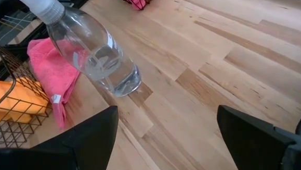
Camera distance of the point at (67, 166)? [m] It's about 0.056 metres away.
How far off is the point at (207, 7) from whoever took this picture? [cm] Around 38.9 centimetres.
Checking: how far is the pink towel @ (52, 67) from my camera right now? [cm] I'd estimate 46.1 centimetres.
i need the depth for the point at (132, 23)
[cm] I'd estimate 45.9 centimetres.
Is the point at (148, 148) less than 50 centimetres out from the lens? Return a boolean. true
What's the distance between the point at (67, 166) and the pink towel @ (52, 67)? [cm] About 47.6 centimetres.
